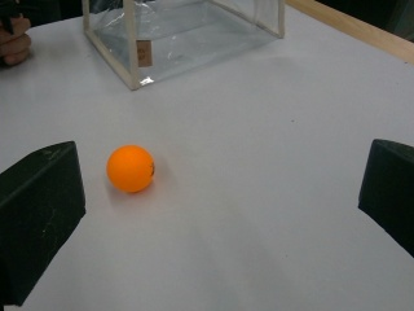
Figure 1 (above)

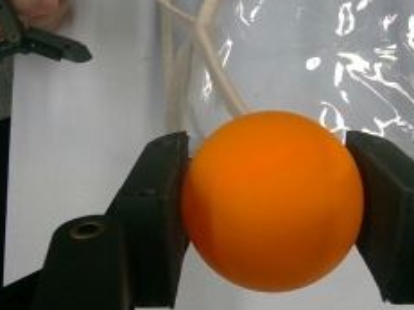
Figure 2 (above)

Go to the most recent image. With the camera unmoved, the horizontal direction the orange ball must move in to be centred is left.
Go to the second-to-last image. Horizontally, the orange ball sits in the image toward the left.
